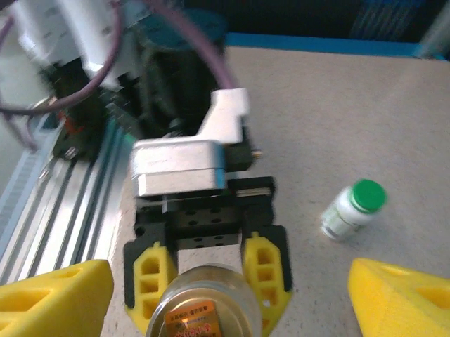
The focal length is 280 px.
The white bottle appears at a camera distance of 0.321 m.
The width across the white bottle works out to 0.048 m.
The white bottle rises 0.107 m from the tabletop.
